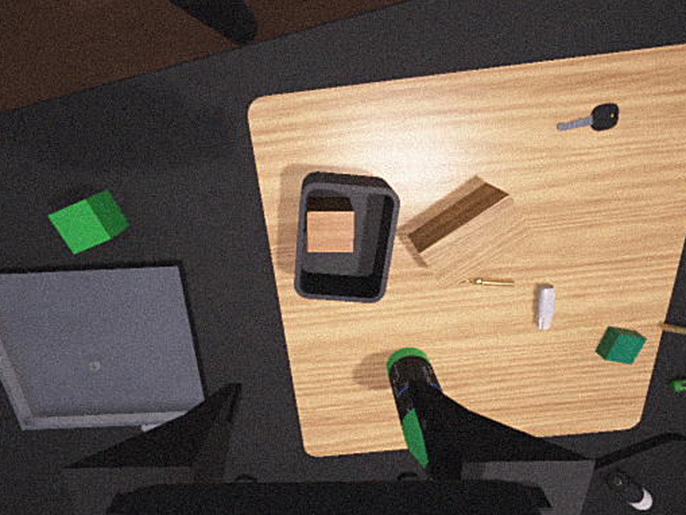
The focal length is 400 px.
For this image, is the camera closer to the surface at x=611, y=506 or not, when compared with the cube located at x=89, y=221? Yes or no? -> no
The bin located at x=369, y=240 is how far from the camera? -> around 39.3 centimetres
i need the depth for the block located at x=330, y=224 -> around 33.0 centimetres
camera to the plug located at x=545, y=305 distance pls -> around 42.0 centimetres
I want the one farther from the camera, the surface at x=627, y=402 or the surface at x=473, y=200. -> the surface at x=627, y=402
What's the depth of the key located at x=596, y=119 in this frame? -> around 36.4 centimetres
